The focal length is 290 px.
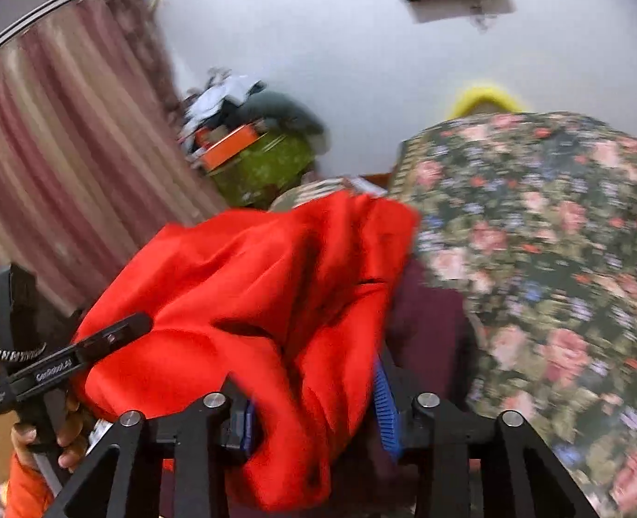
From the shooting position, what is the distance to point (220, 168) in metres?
1.292

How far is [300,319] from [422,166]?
40.8 centimetres

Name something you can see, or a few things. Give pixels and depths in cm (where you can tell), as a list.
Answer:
- floral bedspread (561, 270): 23.6 cm
- red garment (235, 293)

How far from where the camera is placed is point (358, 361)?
0.356 feet

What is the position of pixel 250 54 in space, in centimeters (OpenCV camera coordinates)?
(-36.8, -111.6, 122.8)

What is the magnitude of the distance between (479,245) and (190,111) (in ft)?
4.655

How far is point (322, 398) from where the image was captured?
0.311ft

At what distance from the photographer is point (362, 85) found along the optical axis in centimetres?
112.9

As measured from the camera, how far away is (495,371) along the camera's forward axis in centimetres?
22.7

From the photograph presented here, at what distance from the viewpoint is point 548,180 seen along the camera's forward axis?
0.344m

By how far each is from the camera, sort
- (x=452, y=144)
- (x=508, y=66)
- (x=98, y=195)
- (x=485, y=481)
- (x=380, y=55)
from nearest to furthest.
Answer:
(x=485, y=481) < (x=452, y=144) < (x=508, y=66) < (x=380, y=55) < (x=98, y=195)

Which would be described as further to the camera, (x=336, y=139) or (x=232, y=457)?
(x=336, y=139)

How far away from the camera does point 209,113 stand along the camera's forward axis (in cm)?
117.0

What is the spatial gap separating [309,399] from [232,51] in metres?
1.746

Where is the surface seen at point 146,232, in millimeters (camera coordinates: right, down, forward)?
(-898, -150, 1292)

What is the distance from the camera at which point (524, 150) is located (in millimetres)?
377

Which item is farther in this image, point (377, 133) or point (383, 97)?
point (377, 133)

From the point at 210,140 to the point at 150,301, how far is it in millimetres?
1272
